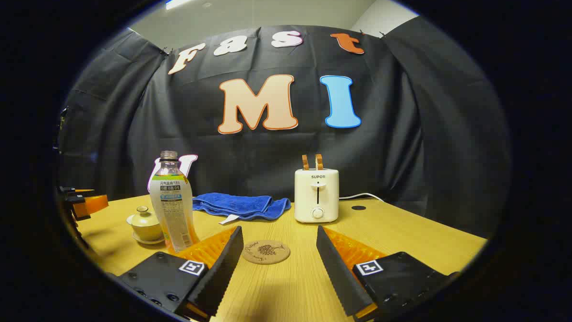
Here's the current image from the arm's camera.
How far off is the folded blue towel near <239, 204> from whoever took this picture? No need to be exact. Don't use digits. Five hundred fifty-nine millimetres
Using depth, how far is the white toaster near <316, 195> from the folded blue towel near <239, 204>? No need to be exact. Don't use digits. Three hundred seventeen millimetres
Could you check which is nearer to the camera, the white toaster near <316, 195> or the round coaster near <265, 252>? The round coaster
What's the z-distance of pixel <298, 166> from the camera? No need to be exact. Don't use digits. Seven hundred fourteen millimetres
